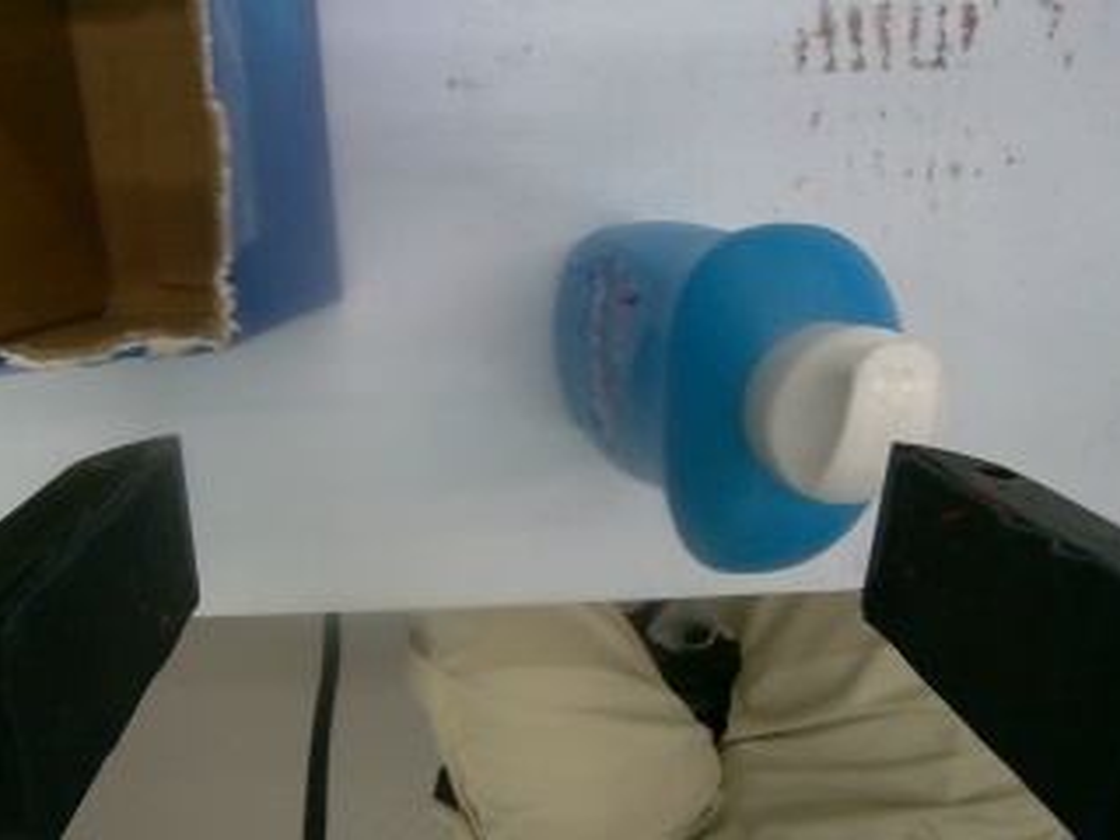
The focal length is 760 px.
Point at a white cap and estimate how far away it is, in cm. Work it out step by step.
Pixel: (845, 393)
Endpoints: (845, 327), (845, 502)
Span in the image = 502 − 327 = 175 px
Real span ≈ 3.1 cm
Depth = focal length × real span ÷ span in the image = 760 × 3.1 ÷ 175 = 13.5 cm
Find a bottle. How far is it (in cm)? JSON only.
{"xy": [747, 379], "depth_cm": 14.8}
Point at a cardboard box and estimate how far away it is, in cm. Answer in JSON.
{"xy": [26, 169], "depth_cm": 24.6}
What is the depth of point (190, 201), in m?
0.298
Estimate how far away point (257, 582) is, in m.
0.338
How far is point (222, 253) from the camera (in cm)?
15.0
